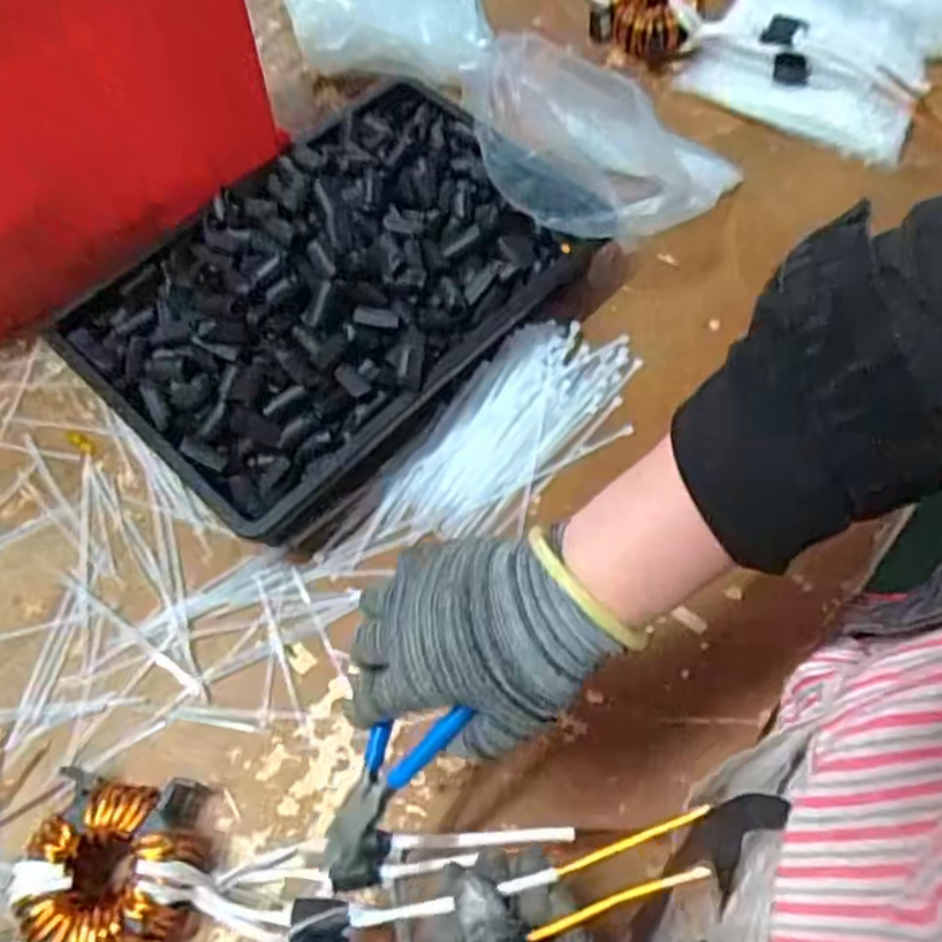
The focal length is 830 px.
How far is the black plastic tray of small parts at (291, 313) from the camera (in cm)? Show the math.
Edges: (136, 436), (471, 120)
True span ≈ 34.3 cm
Span in pixels = √((471 - 136)² + (436 - 120)²) = 461 px
Depth = focal length · true span / span in pixels = 830 · 34.3 / 461 = 61.8 cm
